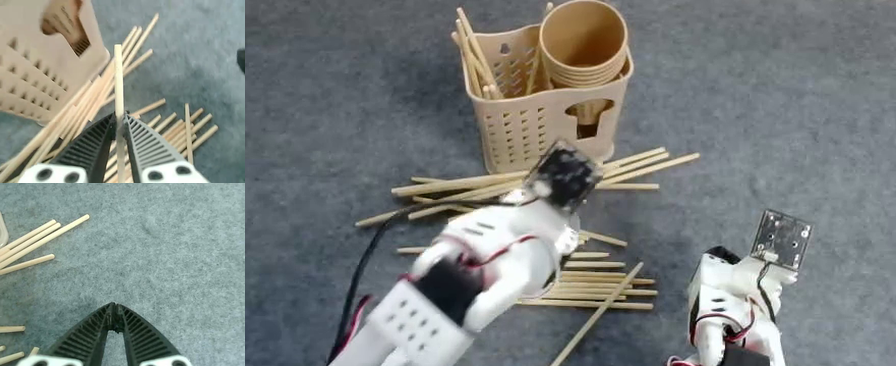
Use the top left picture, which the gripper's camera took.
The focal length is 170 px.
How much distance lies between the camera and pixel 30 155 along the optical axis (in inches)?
8.89

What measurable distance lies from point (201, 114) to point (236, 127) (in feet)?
0.136

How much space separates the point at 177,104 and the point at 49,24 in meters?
0.173

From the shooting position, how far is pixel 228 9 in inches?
10.37

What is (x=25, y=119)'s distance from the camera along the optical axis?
24.5 cm

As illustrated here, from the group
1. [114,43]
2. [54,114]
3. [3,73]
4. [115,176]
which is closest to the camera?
[3,73]

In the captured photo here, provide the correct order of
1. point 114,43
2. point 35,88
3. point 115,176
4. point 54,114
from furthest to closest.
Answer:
point 114,43 > point 54,114 > point 115,176 > point 35,88

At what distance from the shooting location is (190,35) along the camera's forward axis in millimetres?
256

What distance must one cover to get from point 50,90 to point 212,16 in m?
0.253

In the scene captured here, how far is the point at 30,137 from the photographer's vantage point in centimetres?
23.5

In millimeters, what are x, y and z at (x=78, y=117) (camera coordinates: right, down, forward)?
(-58, 33, 229)

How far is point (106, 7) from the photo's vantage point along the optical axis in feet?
0.961

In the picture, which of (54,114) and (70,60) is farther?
(54,114)

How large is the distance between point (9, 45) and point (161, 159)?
0.126 m

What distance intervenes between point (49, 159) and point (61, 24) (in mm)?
163

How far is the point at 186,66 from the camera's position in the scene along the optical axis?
0.795 ft

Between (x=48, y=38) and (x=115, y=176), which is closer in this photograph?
(x=48, y=38)

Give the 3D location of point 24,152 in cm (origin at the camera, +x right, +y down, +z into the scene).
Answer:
(-12.2, 7.4, 21.6)

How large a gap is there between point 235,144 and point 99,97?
0.177 m

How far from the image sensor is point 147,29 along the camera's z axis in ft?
0.868

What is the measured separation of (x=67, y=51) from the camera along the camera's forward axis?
0.179m

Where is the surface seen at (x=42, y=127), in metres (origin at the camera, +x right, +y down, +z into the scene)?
(-0.110, 0.048, 0.239)

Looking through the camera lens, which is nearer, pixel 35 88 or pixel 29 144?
pixel 35 88
